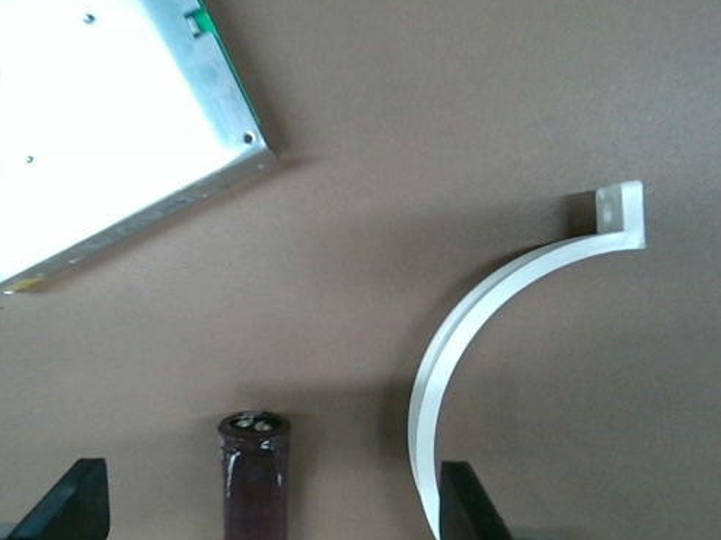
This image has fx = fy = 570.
the curved white bracket relative to the jaws, all three axes please
No need to be exact. Reply in plain English.
Head 0.07 metres right, 0.04 metres up and 0.05 metres forward.
Given the gripper's current pointing direction, how far ahead of the fingertips is the silver plate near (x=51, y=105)? No need to be exact. Reply in plain English.
The silver plate: 0.04 metres.
In this image, is the dark cylindrical capacitor less than 0.08 metres from the tips of the fingers? True or false?
true
